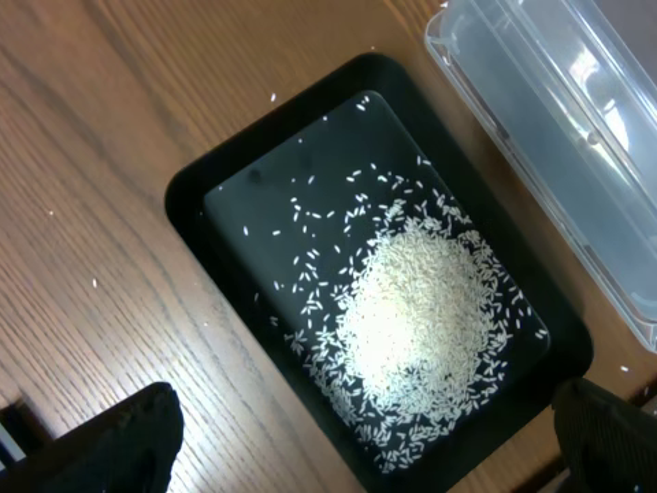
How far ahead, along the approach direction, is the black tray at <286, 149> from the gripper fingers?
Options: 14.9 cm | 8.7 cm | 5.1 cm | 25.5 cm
25.5 cm

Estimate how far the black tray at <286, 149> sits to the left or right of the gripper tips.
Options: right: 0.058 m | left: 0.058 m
left: 0.058 m

